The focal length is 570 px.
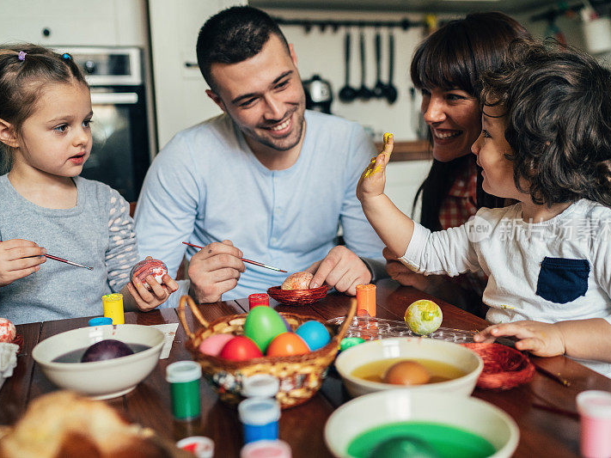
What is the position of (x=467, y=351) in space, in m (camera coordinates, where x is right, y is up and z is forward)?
(0.24, -0.18, 0.85)

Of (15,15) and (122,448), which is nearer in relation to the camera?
(122,448)

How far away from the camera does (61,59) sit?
159 cm

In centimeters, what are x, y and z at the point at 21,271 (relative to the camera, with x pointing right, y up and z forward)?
(-61, -9, 124)

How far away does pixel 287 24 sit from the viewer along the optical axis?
383cm

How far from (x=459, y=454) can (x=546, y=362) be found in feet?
1.29

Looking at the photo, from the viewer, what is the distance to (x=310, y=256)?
2.04 metres

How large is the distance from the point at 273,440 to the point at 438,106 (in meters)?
1.21

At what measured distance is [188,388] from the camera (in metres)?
0.78

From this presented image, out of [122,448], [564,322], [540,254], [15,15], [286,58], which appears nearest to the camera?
[122,448]

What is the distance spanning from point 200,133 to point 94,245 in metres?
0.57

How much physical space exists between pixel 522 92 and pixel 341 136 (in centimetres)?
93

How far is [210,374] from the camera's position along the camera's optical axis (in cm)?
79

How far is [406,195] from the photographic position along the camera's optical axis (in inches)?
142

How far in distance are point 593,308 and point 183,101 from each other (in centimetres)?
239

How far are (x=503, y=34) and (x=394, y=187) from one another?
6.59ft

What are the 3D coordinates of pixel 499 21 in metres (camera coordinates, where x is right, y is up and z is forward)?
(0.55, 0.59, 1.62)

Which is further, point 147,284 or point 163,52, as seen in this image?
point 163,52

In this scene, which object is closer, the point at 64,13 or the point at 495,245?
the point at 495,245

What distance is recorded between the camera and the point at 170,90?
9.83ft

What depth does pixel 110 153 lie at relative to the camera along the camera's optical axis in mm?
2962

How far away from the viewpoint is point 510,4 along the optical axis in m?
4.00

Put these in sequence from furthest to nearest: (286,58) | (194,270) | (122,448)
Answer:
(286,58)
(194,270)
(122,448)
